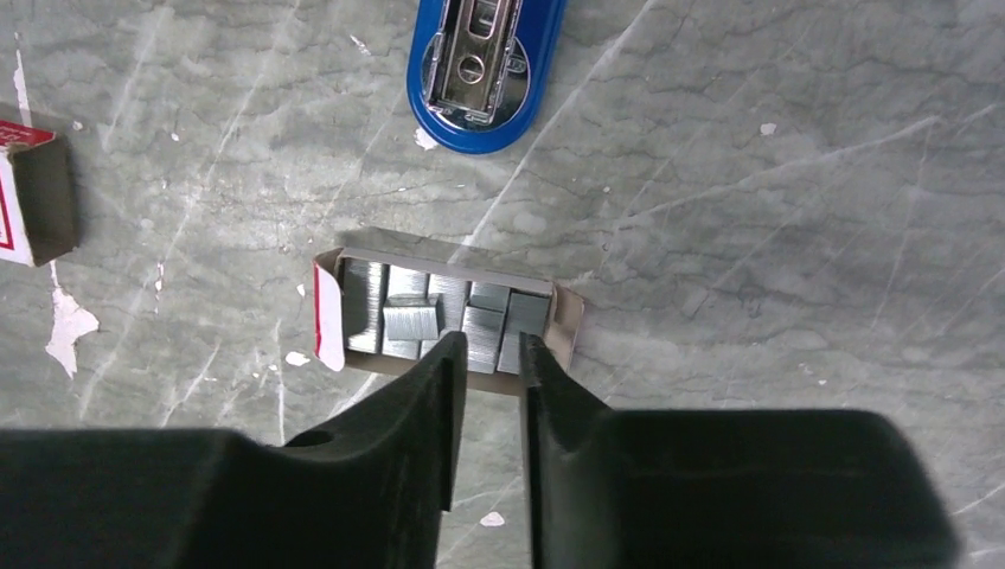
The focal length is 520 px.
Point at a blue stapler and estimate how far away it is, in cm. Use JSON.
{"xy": [482, 42], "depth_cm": 10.7}
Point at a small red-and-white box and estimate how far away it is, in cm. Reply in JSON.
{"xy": [36, 186], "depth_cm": 14.8}
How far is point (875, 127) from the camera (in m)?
0.145
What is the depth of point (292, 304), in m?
0.176
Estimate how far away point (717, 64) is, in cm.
14.0
